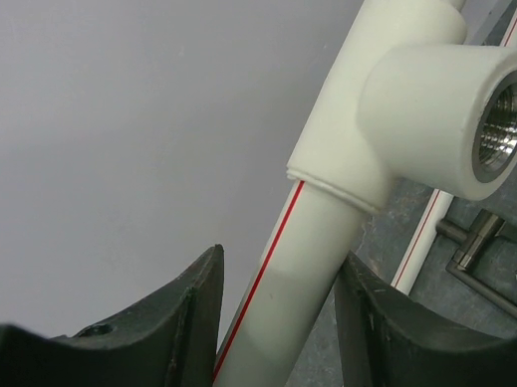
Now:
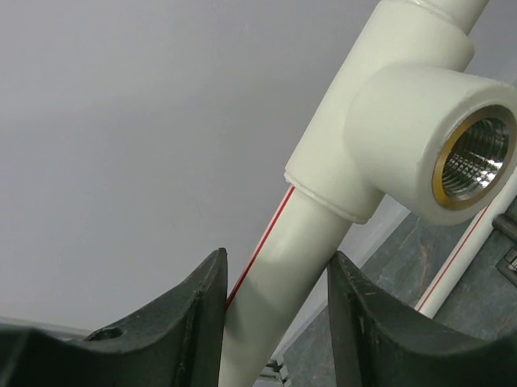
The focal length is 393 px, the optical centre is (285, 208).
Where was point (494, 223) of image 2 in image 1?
[437, 228]
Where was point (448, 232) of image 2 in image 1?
[395, 243]
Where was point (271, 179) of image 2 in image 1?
[215, 208]
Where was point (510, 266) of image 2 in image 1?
[459, 266]
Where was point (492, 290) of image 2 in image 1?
[445, 293]
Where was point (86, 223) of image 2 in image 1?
[5, 278]
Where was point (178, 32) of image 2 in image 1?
[108, 58]
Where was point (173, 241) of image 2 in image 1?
[112, 286]
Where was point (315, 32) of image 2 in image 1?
[250, 56]
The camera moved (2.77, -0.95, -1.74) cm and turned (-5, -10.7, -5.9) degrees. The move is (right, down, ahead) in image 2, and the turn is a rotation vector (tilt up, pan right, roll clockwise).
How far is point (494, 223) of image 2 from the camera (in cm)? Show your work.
Match in image 1: (437, 228)
Lens distortion: small
Without the rotation = (437, 228) rotated by (5, 10.7, 5.9) degrees = (527, 215)
Shift in x = 527 - 494 = 33 px
Pixels from centre = 527 - 285 = 242 px
Depth = (focal length * move right - pixels from centre * move ahead) / shift = (393 * 2.77 - 242 * (-1.74)) / 33 = (1088.61 - (-421.08)) / 33 = 1509.69 / 33 = 45.7 cm
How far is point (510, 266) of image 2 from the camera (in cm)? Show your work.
Match in image 1: (459, 266)
Lens distortion: small
Without the rotation = (459, 266) rotated by (5, 10.7, 5.9) degrees = (547, 259)
Shift in x = 547 - 510 = 37 px
Pixels from centre = 547 - 285 = 262 px
Depth = (focal length * move right - pixels from centre * move ahead) / shift = (393 * 2.77 - 262 * (-1.74)) / 37 = (1088.61 - (-455.88)) / 37 = 1544.49 / 37 = 41.7 cm
